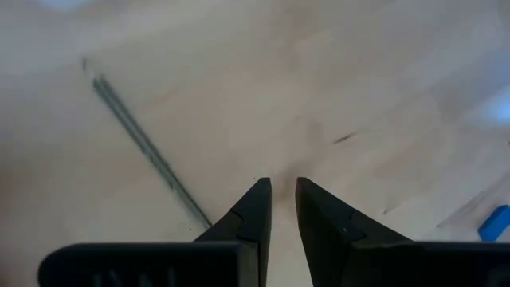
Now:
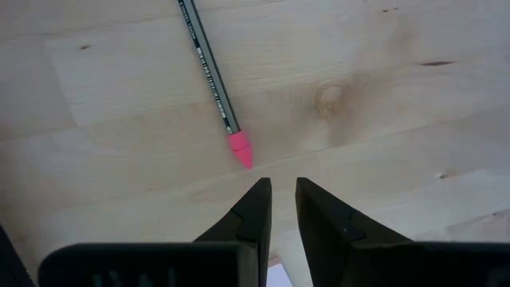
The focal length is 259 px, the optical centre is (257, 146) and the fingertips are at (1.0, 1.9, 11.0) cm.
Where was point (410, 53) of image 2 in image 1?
[324, 133]
